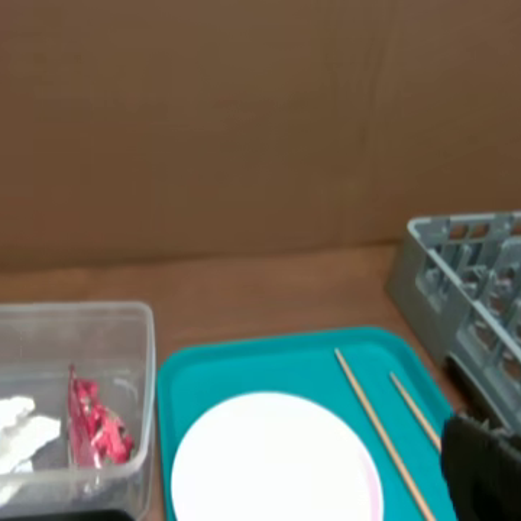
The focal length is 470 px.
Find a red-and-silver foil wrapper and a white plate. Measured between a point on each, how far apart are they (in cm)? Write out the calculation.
Red-and-silver foil wrapper: at (100, 440), depth ≈ 42.9 cm
White plate: at (271, 462), depth ≈ 44.9 cm
Gap across the image ≈ 16.1 cm
Depth gap = 44.9 − 42.9 = 2.0 cm
Distance = √(gap across the image² + depth gap²) = √(16.1² + 2.0²) = 16.2 cm
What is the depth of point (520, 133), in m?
0.661
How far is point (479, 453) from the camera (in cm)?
8.2
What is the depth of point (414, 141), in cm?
64.5
